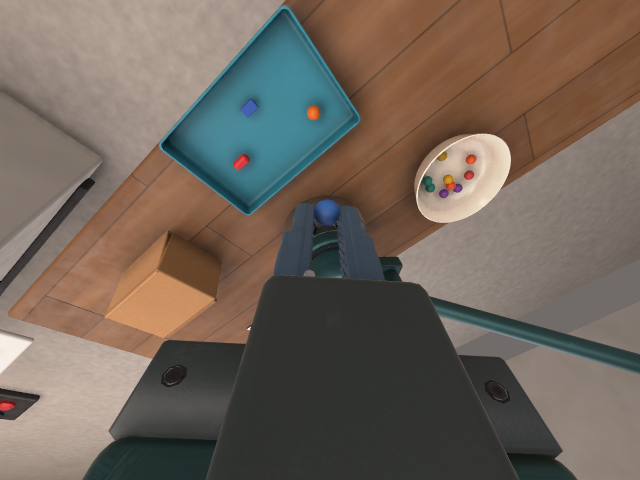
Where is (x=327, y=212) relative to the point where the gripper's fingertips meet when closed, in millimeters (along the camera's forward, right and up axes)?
(-15, 0, 1)

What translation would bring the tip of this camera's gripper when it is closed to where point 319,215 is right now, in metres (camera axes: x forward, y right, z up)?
(-0.013, -0.004, -0.001)

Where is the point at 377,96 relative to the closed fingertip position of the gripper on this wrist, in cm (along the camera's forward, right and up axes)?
(19.7, 7.5, 18.2)

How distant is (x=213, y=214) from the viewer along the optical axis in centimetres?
43.6

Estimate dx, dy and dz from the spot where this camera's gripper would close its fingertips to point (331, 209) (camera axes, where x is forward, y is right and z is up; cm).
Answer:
(-1.4, 0.3, 0.3)

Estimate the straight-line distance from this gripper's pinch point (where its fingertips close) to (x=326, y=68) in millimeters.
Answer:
235

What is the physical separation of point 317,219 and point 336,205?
0.54 inches

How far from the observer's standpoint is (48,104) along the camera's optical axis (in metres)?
0.97

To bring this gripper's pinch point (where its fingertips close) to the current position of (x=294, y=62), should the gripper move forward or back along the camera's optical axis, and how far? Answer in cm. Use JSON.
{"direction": "forward", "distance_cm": 15.4}

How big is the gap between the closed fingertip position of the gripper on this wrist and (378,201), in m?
0.33

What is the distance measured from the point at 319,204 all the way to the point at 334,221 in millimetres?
13

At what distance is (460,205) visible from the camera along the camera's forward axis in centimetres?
47.3

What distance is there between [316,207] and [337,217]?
0.045 feet

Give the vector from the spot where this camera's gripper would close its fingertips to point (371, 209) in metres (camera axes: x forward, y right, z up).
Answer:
(0.315, 0.089, 0.040)

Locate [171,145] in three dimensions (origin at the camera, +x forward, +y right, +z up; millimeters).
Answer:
(355, -198, 126)

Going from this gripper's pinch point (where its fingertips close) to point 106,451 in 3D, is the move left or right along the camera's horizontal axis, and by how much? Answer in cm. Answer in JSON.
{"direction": "left", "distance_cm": 3.9}

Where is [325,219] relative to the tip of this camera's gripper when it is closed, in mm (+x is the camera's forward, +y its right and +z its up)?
(-13, -1, -3)

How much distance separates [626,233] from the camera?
6.734 feet

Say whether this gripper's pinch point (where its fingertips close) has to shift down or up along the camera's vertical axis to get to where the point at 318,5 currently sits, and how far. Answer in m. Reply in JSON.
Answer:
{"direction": "up", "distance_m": 0.245}

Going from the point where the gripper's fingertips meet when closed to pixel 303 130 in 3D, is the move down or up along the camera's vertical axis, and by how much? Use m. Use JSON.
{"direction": "up", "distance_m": 0.139}
